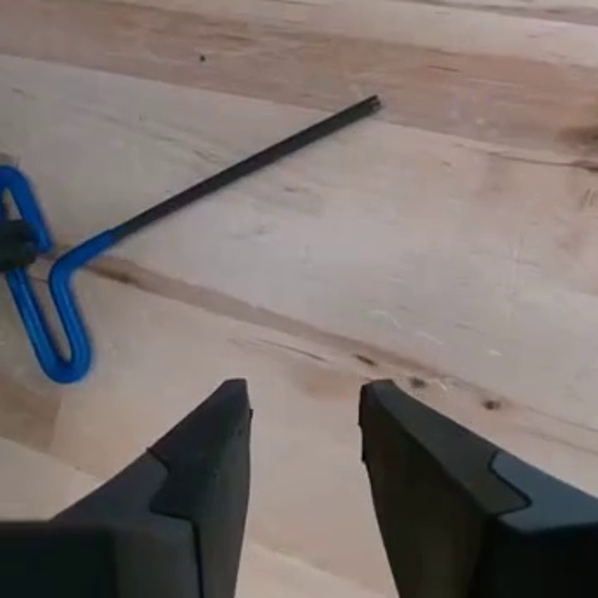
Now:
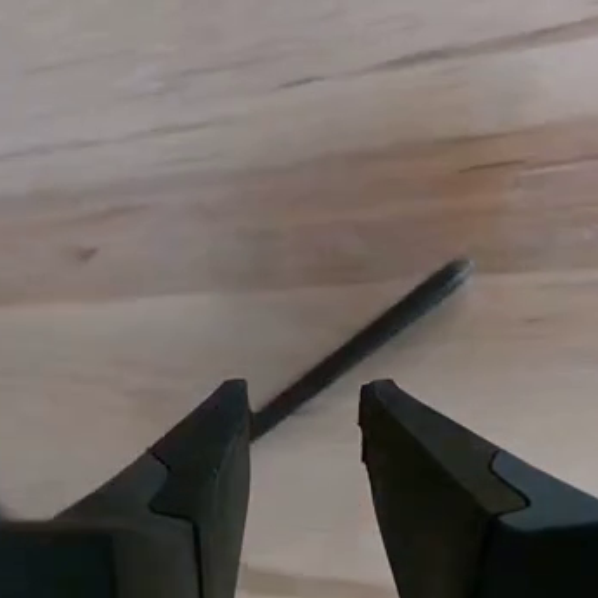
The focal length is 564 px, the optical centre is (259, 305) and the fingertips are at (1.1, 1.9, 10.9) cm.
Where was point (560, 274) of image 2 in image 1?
[461, 139]
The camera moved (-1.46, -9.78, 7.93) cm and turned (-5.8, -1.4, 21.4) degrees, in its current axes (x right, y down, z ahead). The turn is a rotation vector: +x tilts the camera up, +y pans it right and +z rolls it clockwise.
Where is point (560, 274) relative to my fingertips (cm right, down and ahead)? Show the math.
Same point in image 1: (461, 139)
Lens distortion: small
With the camera's turn undone = (461, 139) rotated by (5.8, 1.4, -21.4) degrees = (396, 5)
Shift in y = 5 − 274 = -269 px
Pixels from centre = 5 − 305 = -300 px
Depth = (focal length × move down − pixels from centre × move ahead) ÷ shift = (564 × (-9.78) − (-300) × 7.93) ÷ (-269) = (-5515.92 − (-2379)) ÷ (-269) = -3136.92 ÷ (-269) = 11.7 cm
Right of the camera = (x − centre x) × depth ÷ focal length = (560 − 259) × 11.7 ÷ 564 = 6.2 cm
Down from the camera = (y − centre y) × depth ÷ focal length = (274 − 305) × 11.7 ÷ 564 = -0.6 cm
Offset = (right, down, depth) − fingertips = (6.2, -0.6, 11.7) − (1.1, 1.9, 10.9) = (5.1, -2.5, 0.8) cm
Would closing now pinch that exact spot? no
